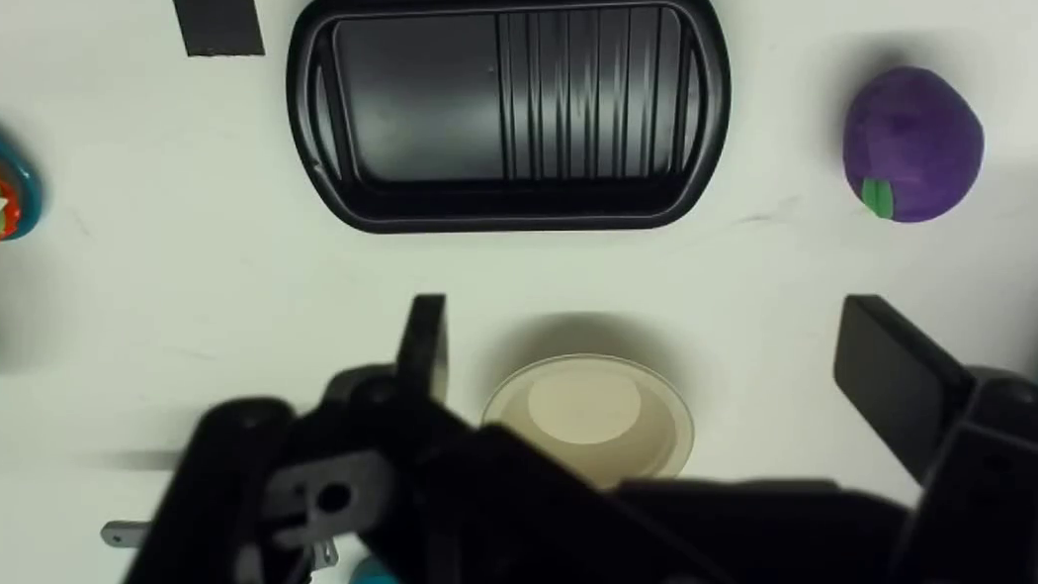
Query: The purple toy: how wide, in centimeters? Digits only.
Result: 8.2
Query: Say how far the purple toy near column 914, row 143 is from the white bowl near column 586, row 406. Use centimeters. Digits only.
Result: 30.3
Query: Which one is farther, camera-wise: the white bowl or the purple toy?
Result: white bowl
